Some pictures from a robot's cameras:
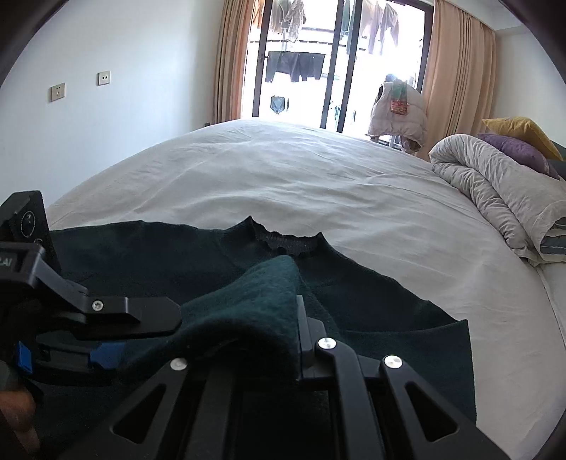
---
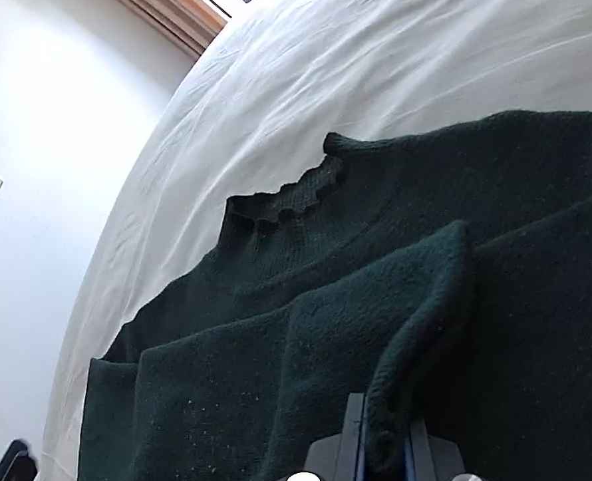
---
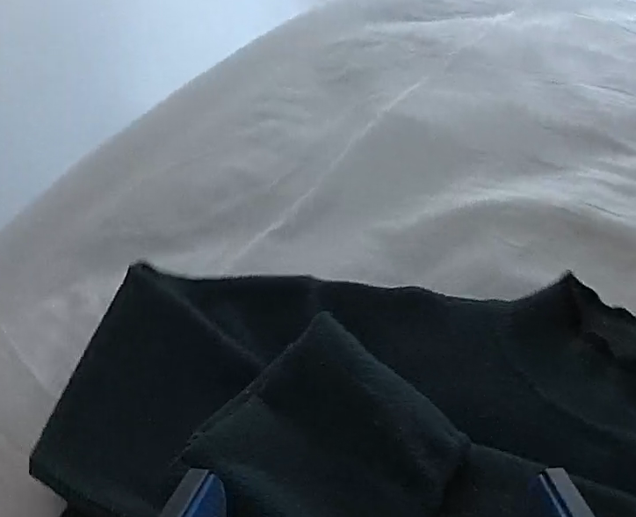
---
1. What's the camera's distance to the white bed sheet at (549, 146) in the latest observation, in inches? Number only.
15.1
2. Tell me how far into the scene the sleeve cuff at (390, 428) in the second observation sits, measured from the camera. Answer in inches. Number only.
3.6
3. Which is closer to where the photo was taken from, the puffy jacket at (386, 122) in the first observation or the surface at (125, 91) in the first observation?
surface at (125, 91) in the first observation
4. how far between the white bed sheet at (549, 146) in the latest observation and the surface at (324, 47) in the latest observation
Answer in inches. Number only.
11.9
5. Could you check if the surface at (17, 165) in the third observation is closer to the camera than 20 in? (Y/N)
N.
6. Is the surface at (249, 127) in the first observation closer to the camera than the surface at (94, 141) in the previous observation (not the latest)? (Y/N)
Y.
